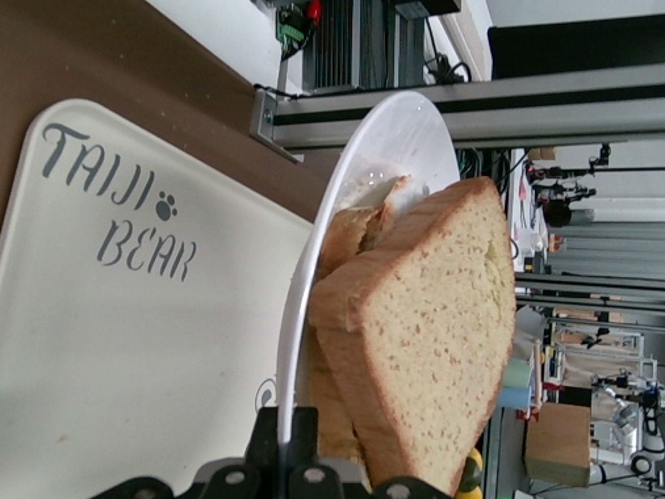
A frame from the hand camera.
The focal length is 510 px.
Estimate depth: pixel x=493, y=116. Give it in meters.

0.37 meters

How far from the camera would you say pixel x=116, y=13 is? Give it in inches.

12 inches

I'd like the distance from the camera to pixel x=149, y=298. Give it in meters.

0.34 meters

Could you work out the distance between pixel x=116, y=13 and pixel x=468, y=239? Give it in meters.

0.25 meters

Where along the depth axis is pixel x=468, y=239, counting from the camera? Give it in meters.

0.22 meters

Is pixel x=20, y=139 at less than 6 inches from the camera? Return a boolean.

False

